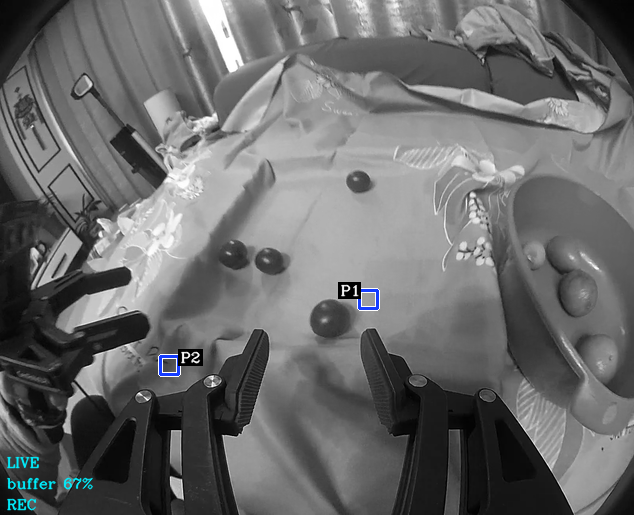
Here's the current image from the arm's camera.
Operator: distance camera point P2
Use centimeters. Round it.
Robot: 17
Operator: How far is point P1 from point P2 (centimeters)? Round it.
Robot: 18
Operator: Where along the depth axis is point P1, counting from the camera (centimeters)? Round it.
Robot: 19
